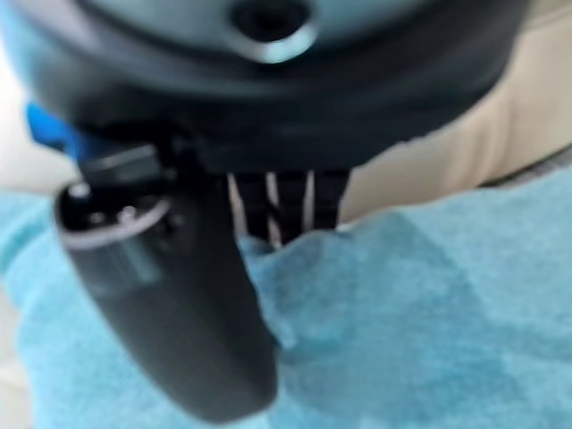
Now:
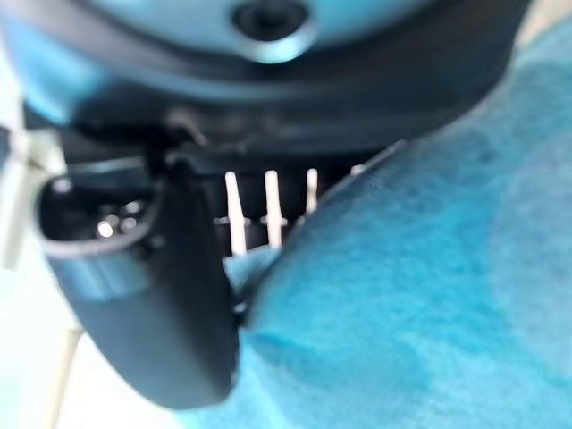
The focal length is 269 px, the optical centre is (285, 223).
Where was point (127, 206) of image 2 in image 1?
moved
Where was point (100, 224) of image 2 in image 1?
moved
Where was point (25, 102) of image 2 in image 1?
moved
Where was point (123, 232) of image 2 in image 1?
moved
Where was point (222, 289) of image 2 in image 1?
on the gripper
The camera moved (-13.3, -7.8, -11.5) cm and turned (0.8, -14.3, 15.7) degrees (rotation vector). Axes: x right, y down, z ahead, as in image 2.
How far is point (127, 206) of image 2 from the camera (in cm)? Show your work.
Same point in image 1: it moved, so can't triangulate
Depth ≈ 5.8 cm
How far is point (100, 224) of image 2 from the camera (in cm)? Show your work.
Same point in image 1: it moved, so can't triangulate
Depth ≈ 5.7 cm
